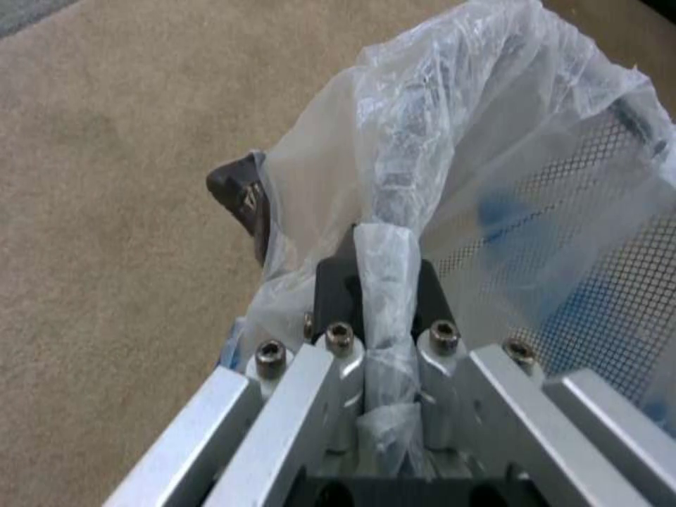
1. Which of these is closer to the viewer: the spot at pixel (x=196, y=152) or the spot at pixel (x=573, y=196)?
the spot at pixel (x=573, y=196)
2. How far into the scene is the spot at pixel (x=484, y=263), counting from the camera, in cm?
24.3 cm
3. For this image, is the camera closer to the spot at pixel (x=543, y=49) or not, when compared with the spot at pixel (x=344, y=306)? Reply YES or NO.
NO
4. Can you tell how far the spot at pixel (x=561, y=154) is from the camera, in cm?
18.2 cm
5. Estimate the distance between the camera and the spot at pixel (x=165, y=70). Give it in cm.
50.1 cm
